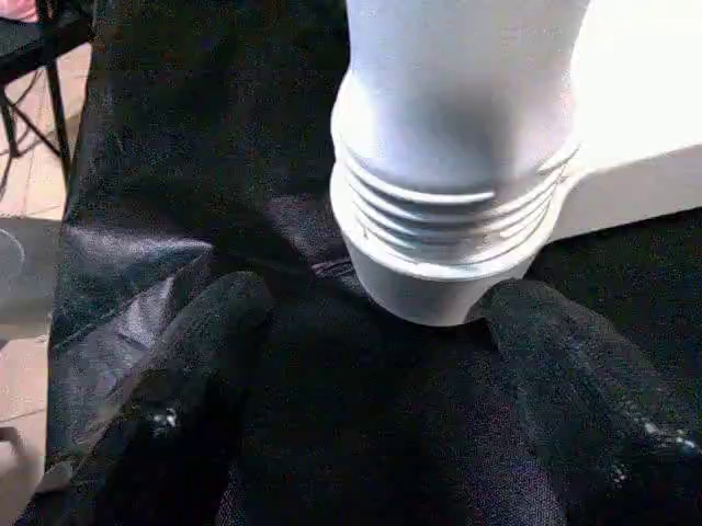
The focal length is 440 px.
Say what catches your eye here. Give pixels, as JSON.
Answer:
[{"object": "socket", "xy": [450, 219]}]

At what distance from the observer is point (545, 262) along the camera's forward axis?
161 mm
